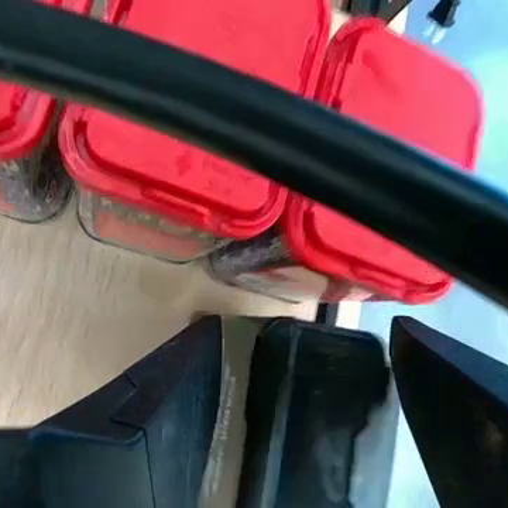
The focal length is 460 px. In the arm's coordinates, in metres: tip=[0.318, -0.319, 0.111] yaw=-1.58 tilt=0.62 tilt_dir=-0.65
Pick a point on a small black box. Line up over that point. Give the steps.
Small black box: pixel (301, 409)
Spot straight below the gripper: (311, 335)
Error right in the image: about -0.008 m
Error up in the image: about -0.014 m
Image right, in the arm's axes = (cos(yaw), sin(yaw)) = (cos(-1.58), sin(-1.58)) = (-0.009, -1.000)
Image up, in the arm's axes = (-sin(yaw), cos(yaw)) = (1.000, -0.009)
Move = error right * image right + error up * image up = -0.008 * (-0.009, -1.000) + (-0.014) * (1.000, -0.009) = (-0.014, 0.008) m
Target = tip + move = (0.318, -0.319) + (-0.014, 0.008) = (0.304, -0.311) m
Length of the move = sqrt((-0.014)^2 + 0.008^2) = 0.016 m
Already lined up (within 0.02 m)? 0.016 < 0.02, so yes
